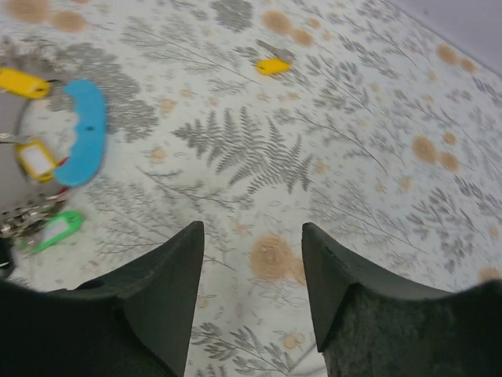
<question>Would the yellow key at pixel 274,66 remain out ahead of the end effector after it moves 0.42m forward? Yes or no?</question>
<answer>No</answer>
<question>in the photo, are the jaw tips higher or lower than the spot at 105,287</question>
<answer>Higher</answer>
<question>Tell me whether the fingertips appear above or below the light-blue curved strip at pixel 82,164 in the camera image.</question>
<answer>Below</answer>
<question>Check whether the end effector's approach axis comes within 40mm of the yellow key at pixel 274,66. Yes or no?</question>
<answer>No</answer>
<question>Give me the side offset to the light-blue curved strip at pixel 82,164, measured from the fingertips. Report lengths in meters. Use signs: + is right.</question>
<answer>-0.150</answer>
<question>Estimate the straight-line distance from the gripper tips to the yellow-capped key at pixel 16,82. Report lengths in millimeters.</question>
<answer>284</answer>
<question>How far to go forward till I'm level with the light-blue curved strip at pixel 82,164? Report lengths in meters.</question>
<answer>0.109</answer>
